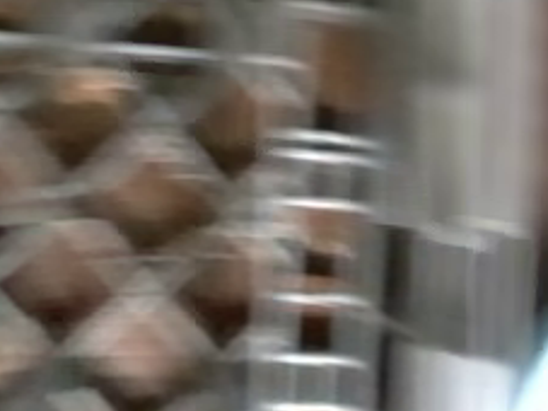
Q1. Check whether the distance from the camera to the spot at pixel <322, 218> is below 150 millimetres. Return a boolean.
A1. false

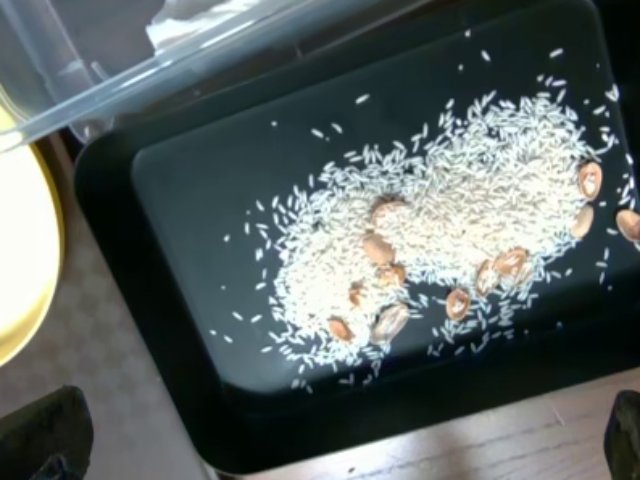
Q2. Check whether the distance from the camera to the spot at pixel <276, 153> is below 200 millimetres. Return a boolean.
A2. false

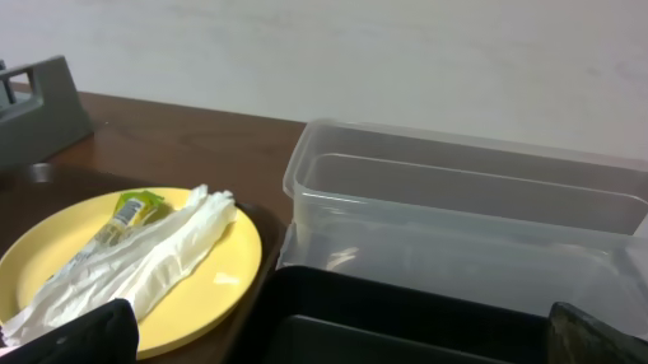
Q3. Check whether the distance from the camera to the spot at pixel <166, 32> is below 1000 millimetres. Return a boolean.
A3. true

